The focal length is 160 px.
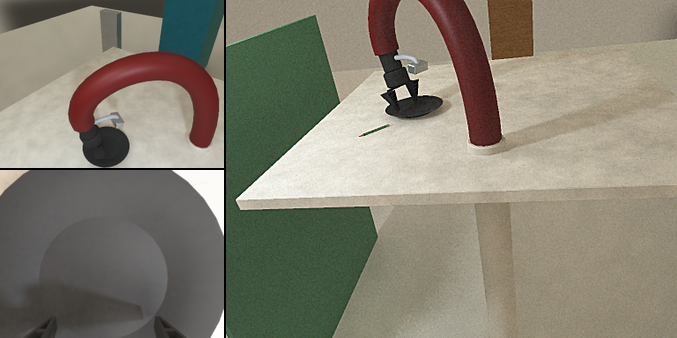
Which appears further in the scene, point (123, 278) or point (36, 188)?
point (123, 278)

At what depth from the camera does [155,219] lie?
115mm

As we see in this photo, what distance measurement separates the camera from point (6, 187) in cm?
11.7

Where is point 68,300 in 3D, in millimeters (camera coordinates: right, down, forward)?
(-34, 37, 128)

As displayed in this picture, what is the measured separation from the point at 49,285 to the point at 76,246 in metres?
0.04

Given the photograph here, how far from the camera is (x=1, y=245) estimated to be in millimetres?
109

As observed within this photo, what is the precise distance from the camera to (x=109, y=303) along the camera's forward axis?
13.0 cm

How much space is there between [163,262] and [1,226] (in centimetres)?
11.6

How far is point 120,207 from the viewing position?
0.376 ft

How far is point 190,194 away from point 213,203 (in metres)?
0.03

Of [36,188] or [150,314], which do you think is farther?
[150,314]

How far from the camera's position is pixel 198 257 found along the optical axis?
11.6 centimetres

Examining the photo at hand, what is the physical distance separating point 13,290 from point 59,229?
5.6 cm

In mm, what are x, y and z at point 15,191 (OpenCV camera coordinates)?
(-60, -39, 101)

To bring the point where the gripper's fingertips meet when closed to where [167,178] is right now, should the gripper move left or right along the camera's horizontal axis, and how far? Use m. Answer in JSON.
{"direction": "right", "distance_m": 0.040}

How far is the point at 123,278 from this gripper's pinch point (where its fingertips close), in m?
0.04

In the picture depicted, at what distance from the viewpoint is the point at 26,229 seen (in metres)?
0.11

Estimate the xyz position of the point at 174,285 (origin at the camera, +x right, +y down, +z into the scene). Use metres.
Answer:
(0.049, 0.025, 0.126)

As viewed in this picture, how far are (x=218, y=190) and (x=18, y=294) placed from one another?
0.553 ft

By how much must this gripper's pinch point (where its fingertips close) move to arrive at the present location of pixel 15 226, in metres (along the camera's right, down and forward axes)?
(-0.060, -0.071, -0.015)

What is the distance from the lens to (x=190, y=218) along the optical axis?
109mm

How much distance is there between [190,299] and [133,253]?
55mm

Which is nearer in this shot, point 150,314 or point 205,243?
point 205,243

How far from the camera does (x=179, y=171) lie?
118 mm
